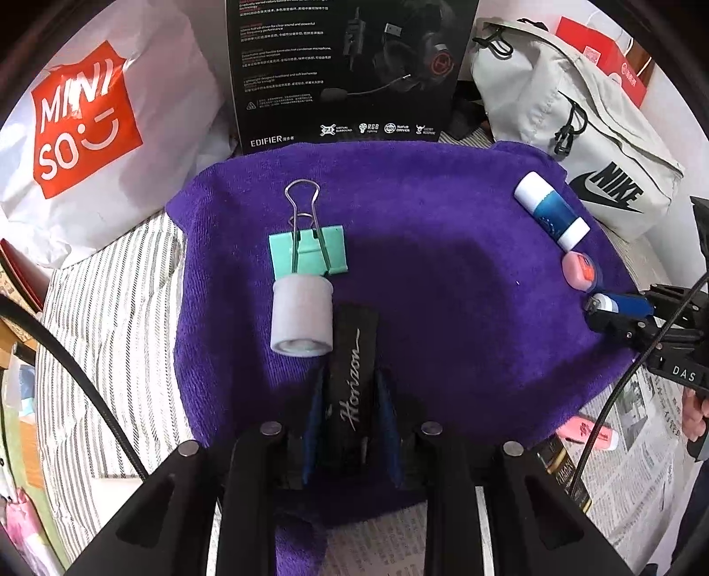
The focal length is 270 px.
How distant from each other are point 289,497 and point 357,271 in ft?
0.408

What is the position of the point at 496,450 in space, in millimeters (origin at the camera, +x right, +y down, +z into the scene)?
(44, 44, 66)

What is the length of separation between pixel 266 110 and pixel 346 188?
0.343 feet

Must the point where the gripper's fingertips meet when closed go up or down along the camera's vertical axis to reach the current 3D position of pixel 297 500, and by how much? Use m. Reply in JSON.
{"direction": "down", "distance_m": 0.048}

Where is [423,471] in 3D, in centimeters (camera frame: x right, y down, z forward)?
(2.1, 4.7, 6.5)

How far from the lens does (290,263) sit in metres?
0.144

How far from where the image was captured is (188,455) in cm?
6.1

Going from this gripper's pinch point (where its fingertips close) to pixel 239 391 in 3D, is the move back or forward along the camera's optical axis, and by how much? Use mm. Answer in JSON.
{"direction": "back", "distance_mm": 24}

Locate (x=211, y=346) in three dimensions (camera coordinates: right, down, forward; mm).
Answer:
(-59, 16, 104)

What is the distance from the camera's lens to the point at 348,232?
0.171m

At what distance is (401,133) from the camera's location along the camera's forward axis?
0.235m

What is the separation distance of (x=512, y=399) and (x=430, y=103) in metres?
0.268

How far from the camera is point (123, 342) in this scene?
0.423 ft

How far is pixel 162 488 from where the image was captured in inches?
1.87

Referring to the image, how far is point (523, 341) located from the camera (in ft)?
0.476

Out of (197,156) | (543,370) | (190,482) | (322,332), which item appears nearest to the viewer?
(190,482)

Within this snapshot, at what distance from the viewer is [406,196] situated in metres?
0.192

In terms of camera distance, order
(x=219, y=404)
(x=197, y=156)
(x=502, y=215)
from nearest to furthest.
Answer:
(x=219, y=404)
(x=197, y=156)
(x=502, y=215)

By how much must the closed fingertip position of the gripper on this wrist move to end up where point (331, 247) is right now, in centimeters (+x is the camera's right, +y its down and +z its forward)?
(-1.0, -6.8, 1.7)

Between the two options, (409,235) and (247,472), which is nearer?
(247,472)

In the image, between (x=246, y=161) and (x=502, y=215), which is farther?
(x=502, y=215)

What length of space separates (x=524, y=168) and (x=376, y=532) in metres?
0.316

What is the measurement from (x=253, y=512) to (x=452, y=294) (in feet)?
0.486

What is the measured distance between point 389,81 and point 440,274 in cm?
18.3

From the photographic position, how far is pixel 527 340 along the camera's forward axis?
0.478ft

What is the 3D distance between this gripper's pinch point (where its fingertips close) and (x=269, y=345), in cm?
4.4

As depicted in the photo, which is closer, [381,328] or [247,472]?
[247,472]
